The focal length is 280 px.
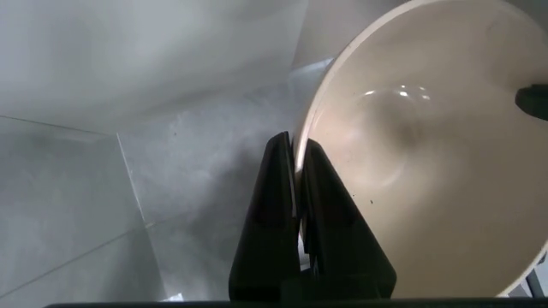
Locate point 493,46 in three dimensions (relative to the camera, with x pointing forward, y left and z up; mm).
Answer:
(132, -105, 52)

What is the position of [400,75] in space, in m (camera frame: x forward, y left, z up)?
(0.160, -0.073, 0.047)

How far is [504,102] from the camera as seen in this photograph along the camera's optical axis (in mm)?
150

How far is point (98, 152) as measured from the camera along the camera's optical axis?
568 millimetres

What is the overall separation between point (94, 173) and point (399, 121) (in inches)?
22.05

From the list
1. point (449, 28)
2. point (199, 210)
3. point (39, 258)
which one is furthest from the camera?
point (199, 210)

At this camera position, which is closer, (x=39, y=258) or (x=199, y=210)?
(x=39, y=258)

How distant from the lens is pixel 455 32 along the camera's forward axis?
13.3 centimetres

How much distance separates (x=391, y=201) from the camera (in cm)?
18.0

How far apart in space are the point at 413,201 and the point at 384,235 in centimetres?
3.0

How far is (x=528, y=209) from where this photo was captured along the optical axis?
0.14 metres

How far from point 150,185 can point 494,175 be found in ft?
2.13

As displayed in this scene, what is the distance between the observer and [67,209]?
445 mm

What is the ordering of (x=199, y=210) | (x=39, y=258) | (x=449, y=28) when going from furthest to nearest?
(x=199, y=210) → (x=39, y=258) → (x=449, y=28)

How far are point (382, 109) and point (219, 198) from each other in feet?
1.81

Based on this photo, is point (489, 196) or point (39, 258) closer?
point (489, 196)

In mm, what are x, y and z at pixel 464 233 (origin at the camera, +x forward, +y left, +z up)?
(159, -110, -44)

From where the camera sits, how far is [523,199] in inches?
5.81

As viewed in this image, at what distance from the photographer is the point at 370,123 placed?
173 millimetres

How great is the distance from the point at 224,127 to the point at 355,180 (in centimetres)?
52.3

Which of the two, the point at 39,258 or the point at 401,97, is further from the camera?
the point at 39,258

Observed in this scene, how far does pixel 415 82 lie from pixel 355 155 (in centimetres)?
5.5

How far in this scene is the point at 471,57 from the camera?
0.14m
